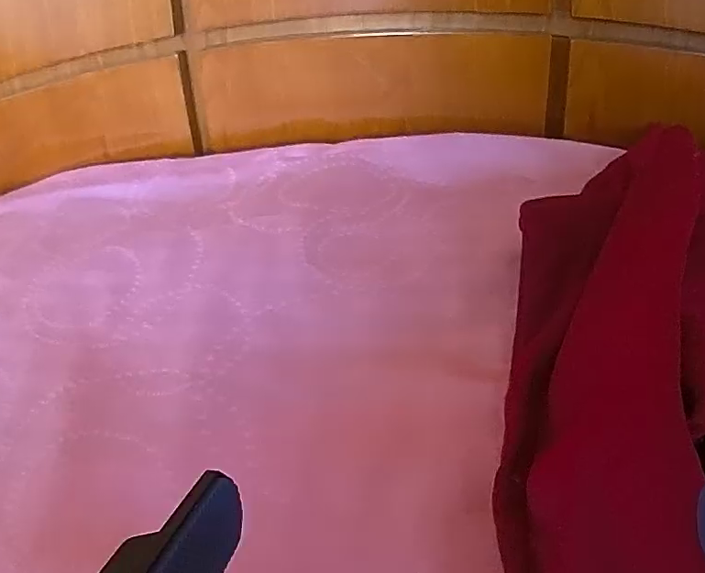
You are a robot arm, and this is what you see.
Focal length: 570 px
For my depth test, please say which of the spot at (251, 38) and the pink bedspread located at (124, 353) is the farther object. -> the spot at (251, 38)
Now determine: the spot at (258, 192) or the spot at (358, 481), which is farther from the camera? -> the spot at (258, 192)
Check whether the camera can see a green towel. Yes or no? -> no
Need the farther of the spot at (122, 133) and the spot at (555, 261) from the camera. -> the spot at (122, 133)
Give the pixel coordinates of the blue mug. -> can't see any blue mug
